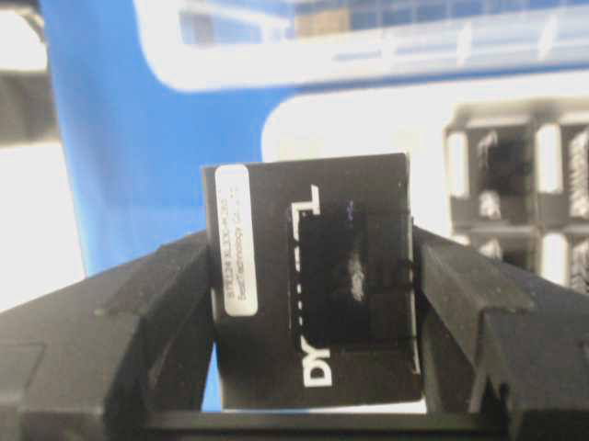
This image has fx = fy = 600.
will need to grip the box located at [309, 236], how wide is it
Measure in metres. Tell me briefly.
Answer:
About 0.044 metres, judging by the image.
Please tell me the depth of the box located at [309, 236] as seen from the camera. Measure in metres. Tell me briefly.
Answer:
Somewhere near 0.132 metres.
